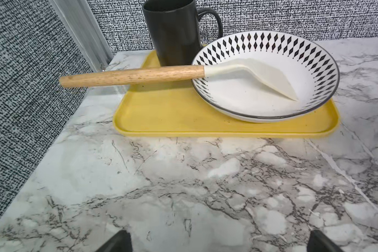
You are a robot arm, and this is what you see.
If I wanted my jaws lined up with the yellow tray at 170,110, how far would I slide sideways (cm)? 6.5cm to the left
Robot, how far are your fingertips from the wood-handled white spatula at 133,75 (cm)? ~22.9cm
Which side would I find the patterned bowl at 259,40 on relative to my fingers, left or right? right
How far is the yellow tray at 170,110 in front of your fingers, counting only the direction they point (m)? ~0.184m
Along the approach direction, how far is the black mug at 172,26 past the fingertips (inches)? ~9.0in
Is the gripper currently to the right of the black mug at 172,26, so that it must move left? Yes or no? yes
